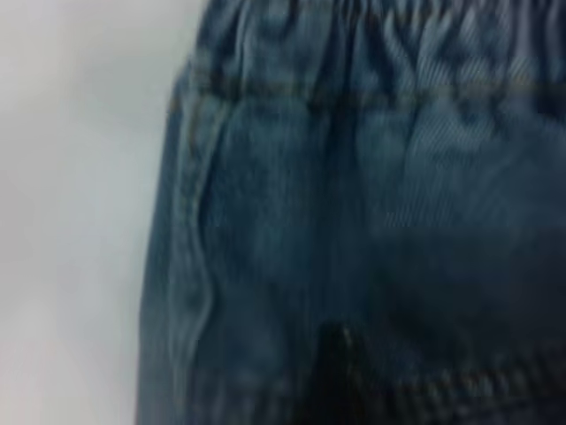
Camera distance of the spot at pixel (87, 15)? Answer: 21.2 cm
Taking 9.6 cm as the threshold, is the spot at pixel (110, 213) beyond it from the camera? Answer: Yes
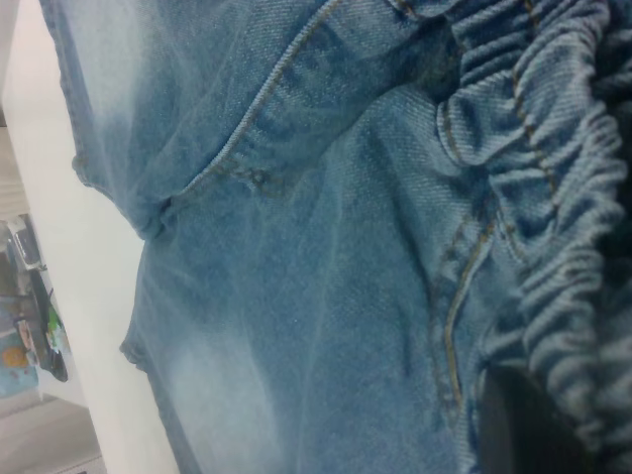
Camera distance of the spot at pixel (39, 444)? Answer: 313.9 cm
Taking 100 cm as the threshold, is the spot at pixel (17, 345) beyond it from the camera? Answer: Yes
